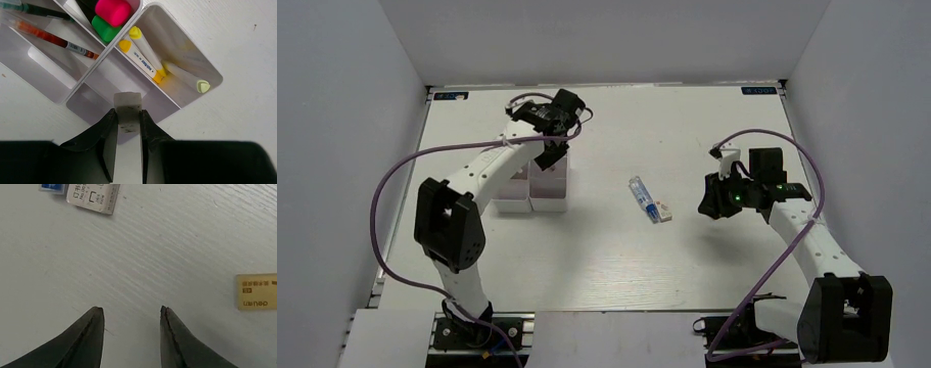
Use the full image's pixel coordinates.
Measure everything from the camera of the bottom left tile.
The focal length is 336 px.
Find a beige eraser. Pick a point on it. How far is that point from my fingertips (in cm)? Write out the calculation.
Where the fingertips would meet: at (131, 315), depth ≈ 14.9 cm
Beige eraser: at (264, 291), depth ≈ 21.1 cm
Forward = object depth - fingertip depth = 21.1 - 14.9 = 6.2 cm
Right of the fingertips ≈ 8.1 cm
Down from the fingertips ≈ -0.8 cm
Total distance = sqrt(forward^2 + right^2 + down^2) = sqrt(6.2^2 + 8.1^2 + (-0.8)^2) = 10.2 cm
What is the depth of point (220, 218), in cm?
21.9
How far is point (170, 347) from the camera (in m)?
0.10
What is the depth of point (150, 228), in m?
0.23
